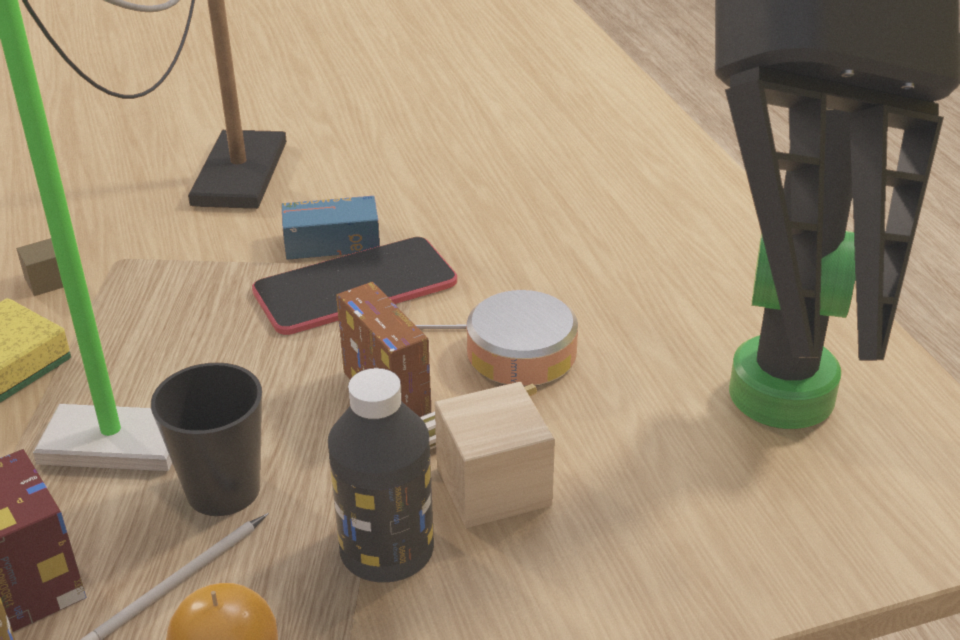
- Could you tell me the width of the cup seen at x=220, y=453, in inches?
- 2.4 in or so.
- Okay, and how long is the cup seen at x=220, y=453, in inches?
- My estimate is 3.9 in.
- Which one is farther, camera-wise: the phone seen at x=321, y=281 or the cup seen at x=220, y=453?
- The more distant is the phone.
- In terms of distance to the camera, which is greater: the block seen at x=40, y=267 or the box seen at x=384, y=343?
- I think the block.
